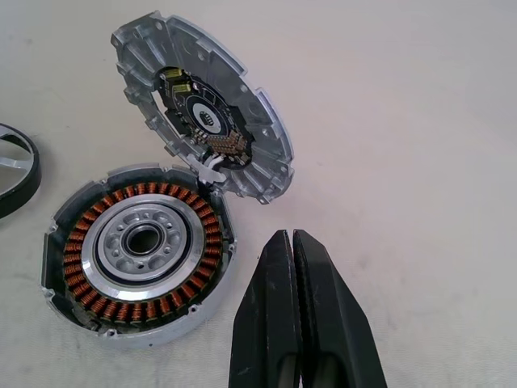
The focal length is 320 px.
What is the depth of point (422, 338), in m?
0.161
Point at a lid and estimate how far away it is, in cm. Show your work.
Position in the image: (195, 97)
Endpoints: (133, 21), (278, 195)
Apparent size = √((278 - 133)² + (195 - 21)²) = 226 px
Actual size ≈ 8.7 cm
Depth = focal length × actual size / apparent size = 320 × 8.7 / 226 = 12.3 cm
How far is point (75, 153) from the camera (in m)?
0.220
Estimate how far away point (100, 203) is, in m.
0.176
